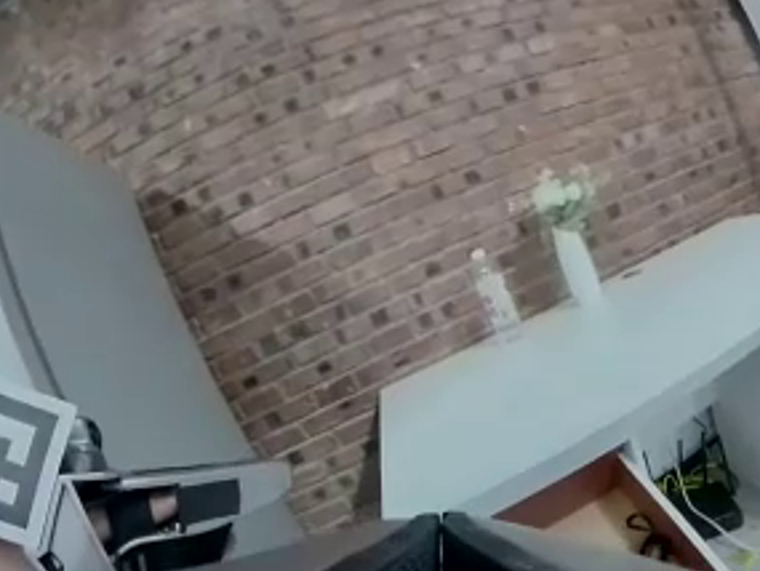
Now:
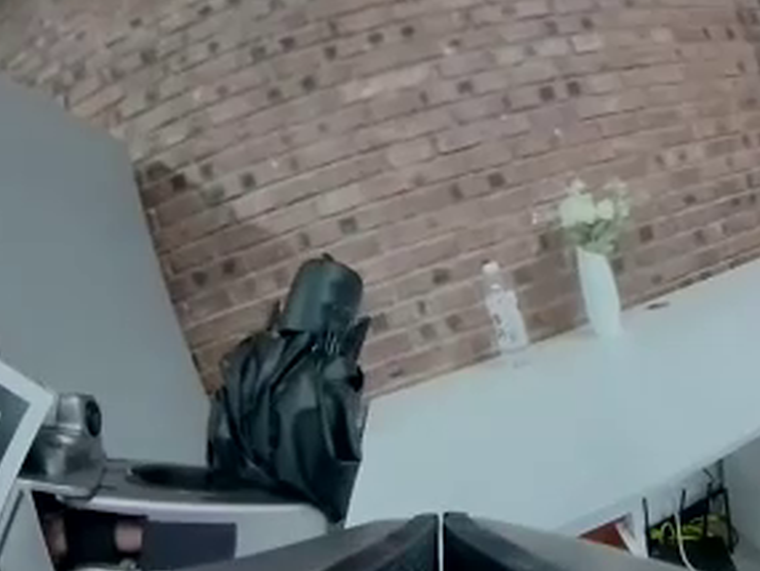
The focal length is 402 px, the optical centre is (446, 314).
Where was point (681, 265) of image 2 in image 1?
[649, 236]
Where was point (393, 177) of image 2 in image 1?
[378, 183]
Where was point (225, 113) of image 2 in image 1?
[216, 139]
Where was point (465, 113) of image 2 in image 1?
[437, 119]
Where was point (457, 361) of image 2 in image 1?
[455, 345]
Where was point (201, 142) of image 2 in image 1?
[196, 168]
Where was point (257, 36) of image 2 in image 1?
[238, 65]
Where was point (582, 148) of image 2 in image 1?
[546, 140]
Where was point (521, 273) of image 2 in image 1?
[504, 258]
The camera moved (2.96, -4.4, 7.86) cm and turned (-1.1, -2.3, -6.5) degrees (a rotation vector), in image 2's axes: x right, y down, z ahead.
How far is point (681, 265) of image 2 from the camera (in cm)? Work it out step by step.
Match in image 1: (649, 236)
Lens distortion: too large to triangulate
Estimated depth ≈ 100.4 cm
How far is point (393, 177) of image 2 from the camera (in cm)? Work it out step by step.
Match in image 1: (378, 183)
Lens distortion: small
Corrected for the turn = (378, 183) rotated by (1.1, 2.3, 6.5) degrees = (410, 169)
Shift in x = 410 − 393 = 17 px
Pixels from centre = 410 − 446 = -36 px
Depth = (focal length × move right − pixels from centre × move ahead) ÷ shift = (402 × 2.96 − (-36) × 7.86) ÷ 17 = (1189.92 − (-282.96)) ÷ 17 = 1472.88 ÷ 17 = 86.6 cm
